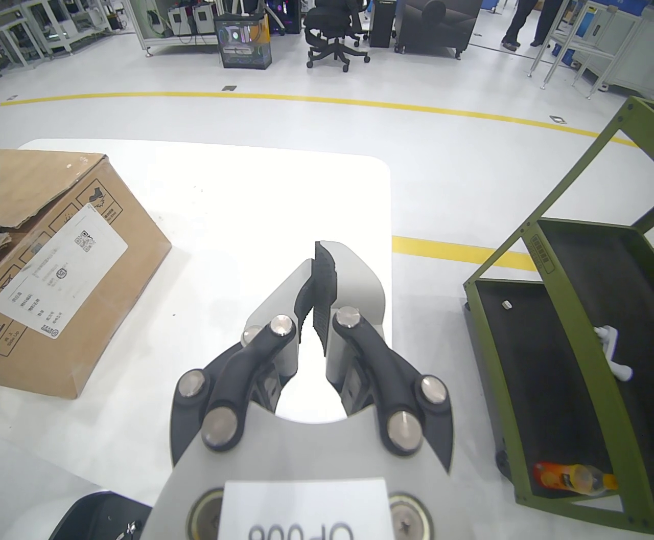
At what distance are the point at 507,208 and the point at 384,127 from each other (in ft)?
3.339

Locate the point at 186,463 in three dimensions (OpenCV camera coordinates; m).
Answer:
(-0.030, 0.047, 0.054)

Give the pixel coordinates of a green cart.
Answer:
[557, 328]

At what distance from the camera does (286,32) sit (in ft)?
10.298

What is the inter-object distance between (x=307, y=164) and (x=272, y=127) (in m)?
1.547

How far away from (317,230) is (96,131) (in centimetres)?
241.6

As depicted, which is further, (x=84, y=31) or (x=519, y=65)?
(x=84, y=31)

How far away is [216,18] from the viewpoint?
7.236 feet

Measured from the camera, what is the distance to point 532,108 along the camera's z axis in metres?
2.059

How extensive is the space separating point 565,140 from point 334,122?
1.884 meters

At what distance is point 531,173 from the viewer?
151.3 centimetres

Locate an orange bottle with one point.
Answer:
[572, 475]

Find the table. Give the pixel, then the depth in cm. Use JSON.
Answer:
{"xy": [255, 205], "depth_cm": 45.0}

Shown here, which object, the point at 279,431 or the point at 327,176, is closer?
the point at 279,431

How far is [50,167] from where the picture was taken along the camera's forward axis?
25.7cm

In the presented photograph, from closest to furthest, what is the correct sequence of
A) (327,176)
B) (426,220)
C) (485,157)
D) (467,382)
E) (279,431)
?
1. (279,431)
2. (327,176)
3. (467,382)
4. (426,220)
5. (485,157)

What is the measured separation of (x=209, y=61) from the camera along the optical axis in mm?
2590

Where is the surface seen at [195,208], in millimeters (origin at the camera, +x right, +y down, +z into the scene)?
(-220, -93, 447)

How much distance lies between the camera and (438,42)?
8.522 feet

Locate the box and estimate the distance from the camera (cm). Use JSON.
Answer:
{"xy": [51, 216], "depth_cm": 22.0}

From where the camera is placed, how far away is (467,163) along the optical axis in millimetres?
1556
